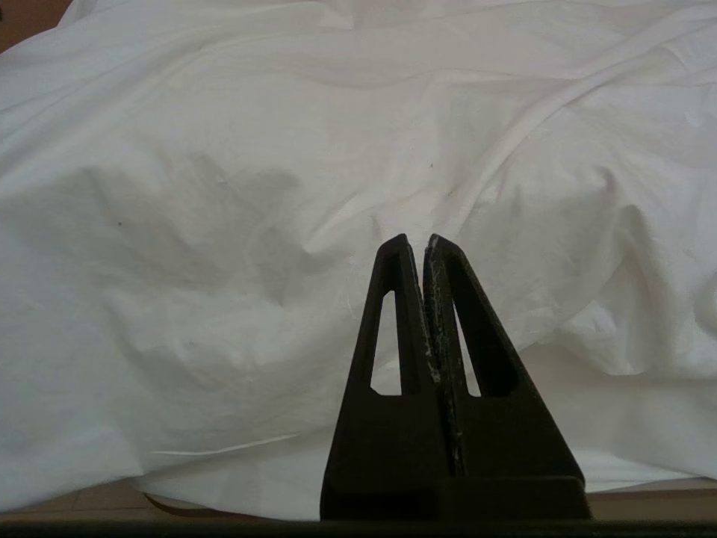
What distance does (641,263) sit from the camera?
27.5 centimetres

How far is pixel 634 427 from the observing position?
36.1cm

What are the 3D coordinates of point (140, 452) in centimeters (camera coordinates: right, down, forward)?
(-16.5, 14.0, 37.5)

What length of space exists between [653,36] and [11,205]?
0.446 meters

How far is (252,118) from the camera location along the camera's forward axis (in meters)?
0.336

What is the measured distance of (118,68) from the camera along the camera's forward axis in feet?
1.163

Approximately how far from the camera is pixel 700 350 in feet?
0.972

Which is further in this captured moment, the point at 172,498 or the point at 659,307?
the point at 172,498

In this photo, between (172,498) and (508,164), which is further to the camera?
(172,498)

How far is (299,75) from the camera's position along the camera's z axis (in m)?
0.355

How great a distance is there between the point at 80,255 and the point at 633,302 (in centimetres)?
36.5

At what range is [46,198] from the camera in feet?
1.067

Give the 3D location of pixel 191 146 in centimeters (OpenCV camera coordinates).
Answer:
(-11.0, -8.2, 32.7)

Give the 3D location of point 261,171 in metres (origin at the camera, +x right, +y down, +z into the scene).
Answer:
(-0.063, -0.064, 0.320)

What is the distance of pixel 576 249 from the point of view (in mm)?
279

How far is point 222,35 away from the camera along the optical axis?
37.3 centimetres

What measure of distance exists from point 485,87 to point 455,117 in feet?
0.106

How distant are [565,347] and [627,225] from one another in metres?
0.091

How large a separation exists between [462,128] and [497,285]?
0.108 meters

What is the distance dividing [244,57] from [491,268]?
0.240 m
